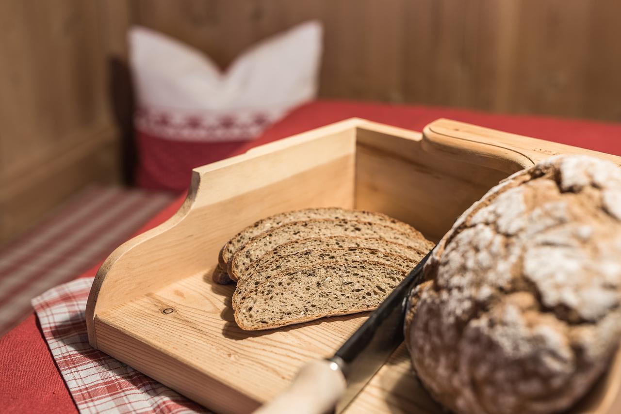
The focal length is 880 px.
**Q: distance between pixel 209,192 and the slice of seeded bread located at 302,216, in centimetres? Digits only.**
8.0

**Need to know the nearer one: pixel 136,351 or the slice of seeded bread located at 302,216.**
pixel 136,351

**Tell me how far into the scene pixel 620,214 sits, measured from the camera. I need it in centimetres. Digits only.**
47.1

